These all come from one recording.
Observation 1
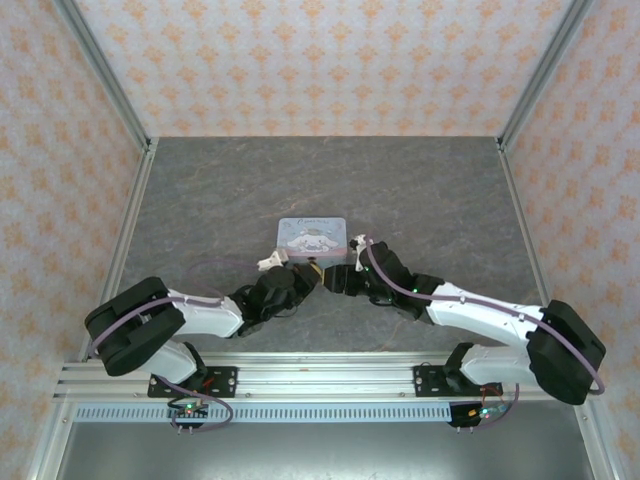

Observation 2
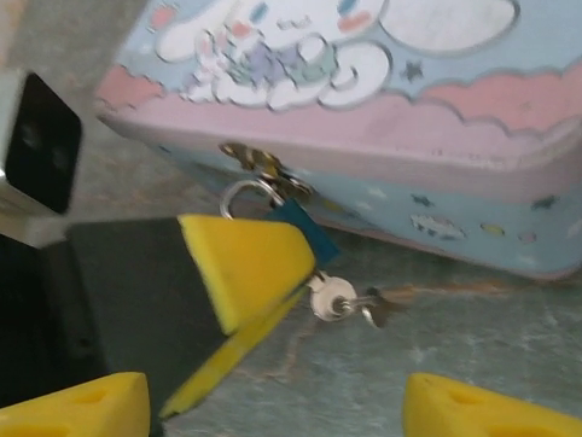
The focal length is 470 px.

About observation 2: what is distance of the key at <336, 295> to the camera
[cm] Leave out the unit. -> 14.6
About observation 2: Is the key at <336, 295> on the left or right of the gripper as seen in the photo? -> right
